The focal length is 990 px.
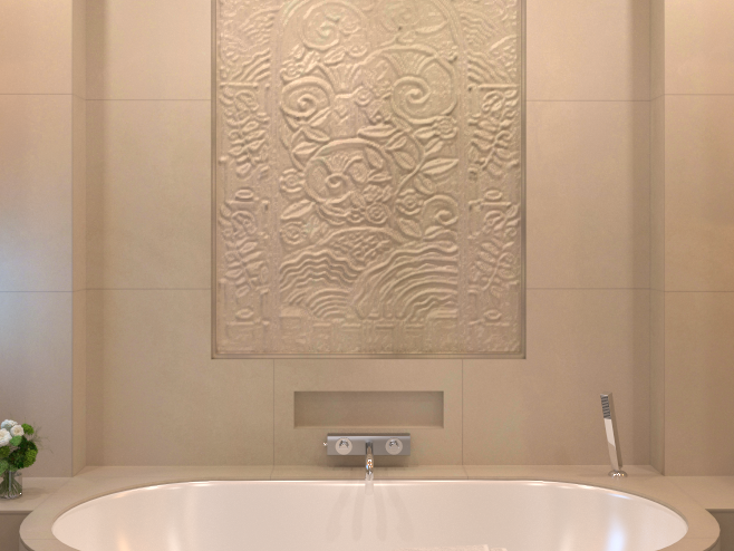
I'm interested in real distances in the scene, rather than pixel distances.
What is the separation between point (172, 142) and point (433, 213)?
0.92 metres

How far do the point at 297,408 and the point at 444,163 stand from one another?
982 mm

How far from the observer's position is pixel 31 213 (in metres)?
3.20

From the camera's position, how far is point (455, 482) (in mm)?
3239

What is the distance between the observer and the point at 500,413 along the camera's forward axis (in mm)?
3387

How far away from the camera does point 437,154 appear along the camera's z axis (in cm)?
337

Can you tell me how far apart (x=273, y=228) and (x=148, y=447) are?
2.81ft

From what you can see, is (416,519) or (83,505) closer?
(83,505)

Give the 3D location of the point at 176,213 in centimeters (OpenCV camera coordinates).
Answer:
(-64, -21, 335)

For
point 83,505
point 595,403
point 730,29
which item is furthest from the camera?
point 595,403

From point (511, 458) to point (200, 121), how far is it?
1.56 m

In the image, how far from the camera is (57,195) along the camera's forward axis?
319 centimetres

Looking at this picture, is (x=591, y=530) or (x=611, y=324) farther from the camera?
(x=611, y=324)

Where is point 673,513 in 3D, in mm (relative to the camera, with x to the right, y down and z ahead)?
(880, 683, 2874)

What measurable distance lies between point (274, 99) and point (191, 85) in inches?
11.3

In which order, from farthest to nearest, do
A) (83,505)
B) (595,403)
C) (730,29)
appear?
(595,403), (730,29), (83,505)

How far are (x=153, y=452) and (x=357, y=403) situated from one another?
711mm

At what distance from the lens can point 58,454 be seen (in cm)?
323

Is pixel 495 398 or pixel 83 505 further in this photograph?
pixel 495 398

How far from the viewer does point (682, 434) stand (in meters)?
3.24

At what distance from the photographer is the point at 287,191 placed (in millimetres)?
3370

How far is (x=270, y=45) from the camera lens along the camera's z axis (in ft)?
11.0

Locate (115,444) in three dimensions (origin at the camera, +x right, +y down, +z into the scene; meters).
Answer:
(-0.85, 0.57, 3.38)
